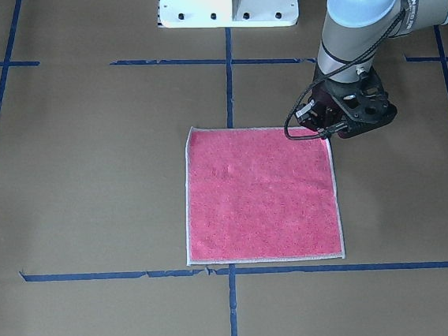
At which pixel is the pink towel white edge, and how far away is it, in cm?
(254, 195), 88.6 cm
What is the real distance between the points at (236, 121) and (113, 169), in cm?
22.2
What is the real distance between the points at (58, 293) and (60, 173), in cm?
20.1
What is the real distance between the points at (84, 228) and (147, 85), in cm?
28.3
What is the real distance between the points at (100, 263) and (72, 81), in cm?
34.8
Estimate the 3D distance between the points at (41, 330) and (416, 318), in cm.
55.1
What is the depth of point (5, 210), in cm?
85.8
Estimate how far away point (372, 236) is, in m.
0.87
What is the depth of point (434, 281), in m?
0.84
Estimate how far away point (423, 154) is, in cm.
93.2
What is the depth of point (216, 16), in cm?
101.8
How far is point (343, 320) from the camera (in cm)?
81.1
